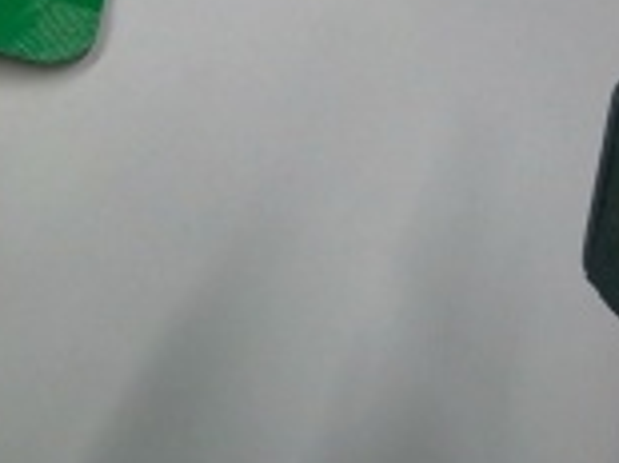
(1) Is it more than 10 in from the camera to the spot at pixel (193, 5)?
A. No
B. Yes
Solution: A. No
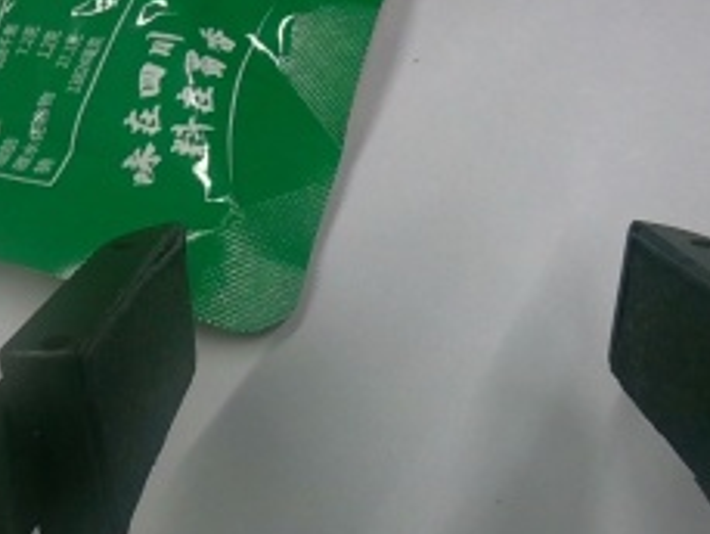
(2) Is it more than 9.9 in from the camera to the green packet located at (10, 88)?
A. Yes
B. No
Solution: B. No
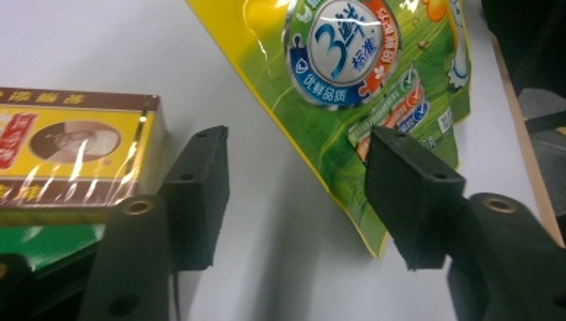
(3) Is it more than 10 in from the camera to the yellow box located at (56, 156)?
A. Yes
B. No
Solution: B. No
